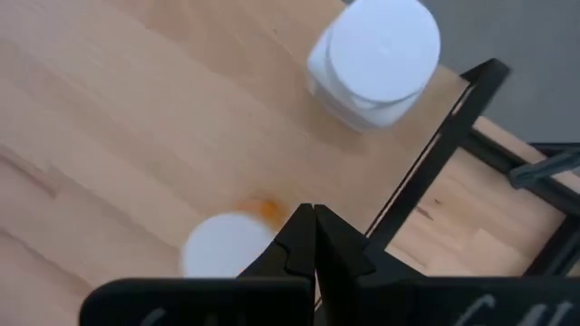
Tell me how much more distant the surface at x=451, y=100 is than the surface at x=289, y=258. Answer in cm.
11.8 cm
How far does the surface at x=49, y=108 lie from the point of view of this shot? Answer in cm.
20.1 cm
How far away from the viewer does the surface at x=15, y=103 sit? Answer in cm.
20.3 cm
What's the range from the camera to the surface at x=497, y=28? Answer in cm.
91.5 cm
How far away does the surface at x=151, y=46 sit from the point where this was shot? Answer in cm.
19.4 cm
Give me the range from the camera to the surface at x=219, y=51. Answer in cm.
19.1 cm
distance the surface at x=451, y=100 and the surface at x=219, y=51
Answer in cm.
15.1 cm
